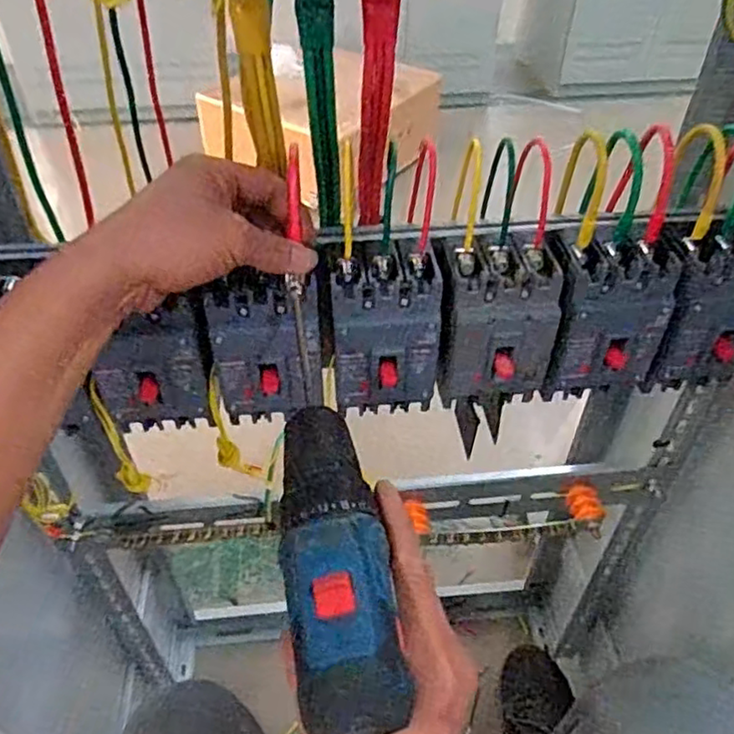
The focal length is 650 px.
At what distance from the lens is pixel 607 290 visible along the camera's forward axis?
456 millimetres

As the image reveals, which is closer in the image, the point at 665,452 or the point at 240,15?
the point at 240,15

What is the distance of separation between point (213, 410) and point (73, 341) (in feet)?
0.574

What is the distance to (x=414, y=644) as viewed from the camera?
295mm

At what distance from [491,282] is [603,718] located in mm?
299

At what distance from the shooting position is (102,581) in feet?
2.509

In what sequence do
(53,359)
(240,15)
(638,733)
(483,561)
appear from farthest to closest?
(483,561)
(638,733)
(240,15)
(53,359)

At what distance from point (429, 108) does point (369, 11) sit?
2226mm

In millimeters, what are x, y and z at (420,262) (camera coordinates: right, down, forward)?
(37, -72, 451)

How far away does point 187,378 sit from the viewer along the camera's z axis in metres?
0.458

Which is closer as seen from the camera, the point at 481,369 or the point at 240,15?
the point at 240,15

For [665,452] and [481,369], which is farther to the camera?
[665,452]

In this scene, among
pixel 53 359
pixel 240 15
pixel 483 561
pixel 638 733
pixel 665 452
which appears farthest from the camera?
pixel 483 561

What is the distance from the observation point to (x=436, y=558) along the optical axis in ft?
4.223

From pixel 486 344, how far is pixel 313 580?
242 millimetres

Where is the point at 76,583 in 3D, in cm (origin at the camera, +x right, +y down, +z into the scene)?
(-32.4, 24.1, 72.5)

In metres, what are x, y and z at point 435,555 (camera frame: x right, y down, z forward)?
(0.136, 0.372, 1.282)

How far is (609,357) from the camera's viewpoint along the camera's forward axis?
1.580 feet

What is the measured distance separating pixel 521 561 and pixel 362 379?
3.026 ft

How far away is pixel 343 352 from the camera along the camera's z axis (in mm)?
457

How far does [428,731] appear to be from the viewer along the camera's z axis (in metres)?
0.290

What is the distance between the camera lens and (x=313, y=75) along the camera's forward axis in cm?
36.7

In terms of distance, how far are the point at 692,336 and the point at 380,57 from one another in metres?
0.303
